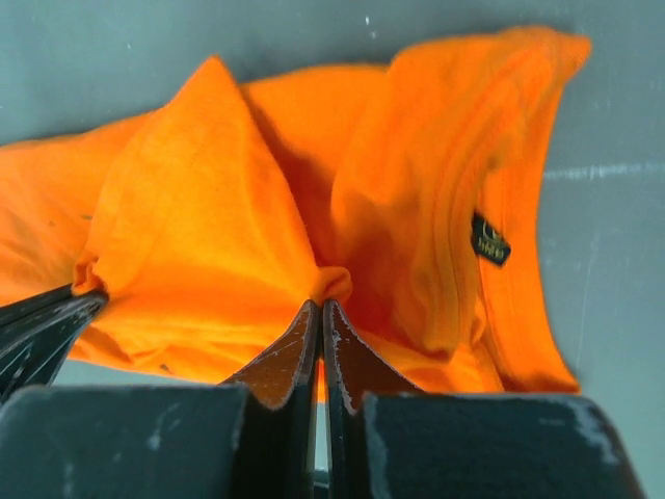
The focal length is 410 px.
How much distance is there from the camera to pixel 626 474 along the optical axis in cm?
3.2

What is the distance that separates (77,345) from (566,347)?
285 mm

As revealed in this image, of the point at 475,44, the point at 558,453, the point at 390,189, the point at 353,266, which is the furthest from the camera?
the point at 353,266

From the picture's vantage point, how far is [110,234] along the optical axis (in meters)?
0.19

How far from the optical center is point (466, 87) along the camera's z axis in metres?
0.12

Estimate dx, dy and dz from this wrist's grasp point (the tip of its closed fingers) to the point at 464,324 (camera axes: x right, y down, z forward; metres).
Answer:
(0.054, 0.007, 0.005)

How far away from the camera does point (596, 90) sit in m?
0.13

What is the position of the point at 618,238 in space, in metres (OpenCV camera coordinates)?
(0.104, -0.005, 0.146)

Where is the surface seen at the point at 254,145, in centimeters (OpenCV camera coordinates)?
(-2.9, -4.0, 15.1)

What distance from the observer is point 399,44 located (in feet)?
0.47

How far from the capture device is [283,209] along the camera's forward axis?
154 millimetres

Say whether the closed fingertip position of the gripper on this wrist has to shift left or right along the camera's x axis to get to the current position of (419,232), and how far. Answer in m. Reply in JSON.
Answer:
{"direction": "right", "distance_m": 0.033}

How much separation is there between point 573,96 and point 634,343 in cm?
10.0

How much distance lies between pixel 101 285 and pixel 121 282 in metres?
0.02

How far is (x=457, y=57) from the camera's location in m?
0.12

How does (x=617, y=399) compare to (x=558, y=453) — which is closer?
(x=558, y=453)

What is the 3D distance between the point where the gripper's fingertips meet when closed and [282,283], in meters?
0.03

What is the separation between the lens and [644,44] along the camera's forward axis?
122 mm

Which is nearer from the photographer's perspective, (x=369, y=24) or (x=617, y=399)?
(x=369, y=24)

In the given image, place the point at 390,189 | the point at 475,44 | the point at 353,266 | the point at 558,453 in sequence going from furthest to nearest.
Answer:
the point at 353,266
the point at 390,189
the point at 475,44
the point at 558,453

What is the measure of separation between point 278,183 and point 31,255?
0.593 ft

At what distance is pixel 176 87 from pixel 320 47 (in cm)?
7.1

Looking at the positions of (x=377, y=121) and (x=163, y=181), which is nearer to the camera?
(x=377, y=121)

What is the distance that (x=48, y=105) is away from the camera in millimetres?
209

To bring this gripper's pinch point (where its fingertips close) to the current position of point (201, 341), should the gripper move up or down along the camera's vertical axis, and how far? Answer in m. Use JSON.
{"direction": "down", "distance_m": 0.027}

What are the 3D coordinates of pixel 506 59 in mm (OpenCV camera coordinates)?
(48, -53, 110)

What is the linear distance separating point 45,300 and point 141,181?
97 mm
